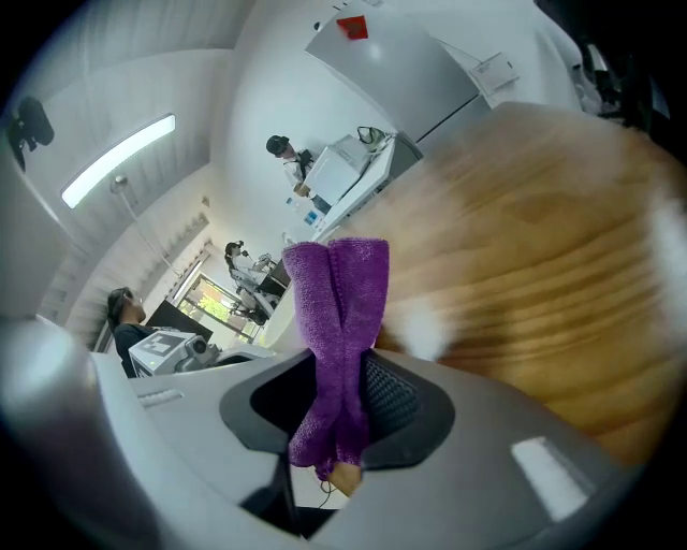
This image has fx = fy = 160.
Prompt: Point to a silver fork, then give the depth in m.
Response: There isn't a silver fork in this view.

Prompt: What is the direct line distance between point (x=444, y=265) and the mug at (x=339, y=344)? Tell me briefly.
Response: I don't see the mug anywhere in the frame.

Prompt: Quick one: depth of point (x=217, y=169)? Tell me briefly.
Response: 2.06 m from the camera.

